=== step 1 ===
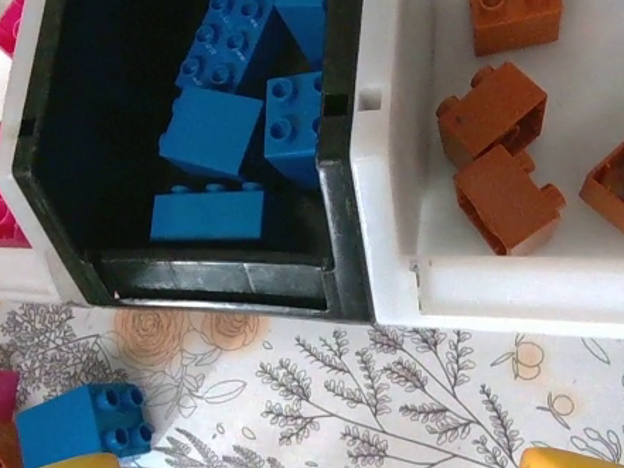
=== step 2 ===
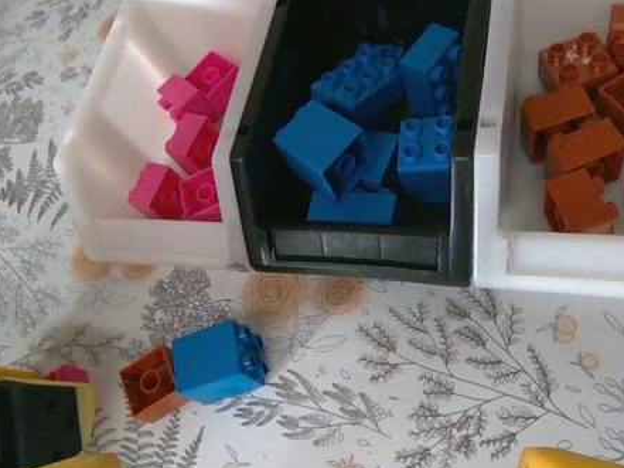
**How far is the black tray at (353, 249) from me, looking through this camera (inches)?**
11.2 inches

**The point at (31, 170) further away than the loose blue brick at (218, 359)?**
Yep

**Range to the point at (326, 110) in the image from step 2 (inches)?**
11.6 inches

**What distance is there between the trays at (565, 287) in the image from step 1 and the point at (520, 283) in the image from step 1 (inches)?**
0.5 inches

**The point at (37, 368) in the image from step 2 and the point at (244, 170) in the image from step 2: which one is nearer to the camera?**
The point at (244, 170) in the image from step 2

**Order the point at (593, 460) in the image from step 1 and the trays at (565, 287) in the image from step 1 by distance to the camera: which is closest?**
The point at (593, 460) in the image from step 1

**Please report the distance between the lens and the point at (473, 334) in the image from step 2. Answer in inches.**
11.1 inches

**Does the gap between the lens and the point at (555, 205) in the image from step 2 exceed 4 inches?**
Yep

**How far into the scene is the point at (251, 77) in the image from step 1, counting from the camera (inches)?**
9.5 inches

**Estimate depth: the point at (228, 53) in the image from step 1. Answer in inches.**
9.6 inches

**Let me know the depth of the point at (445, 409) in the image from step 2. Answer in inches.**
10.6 inches

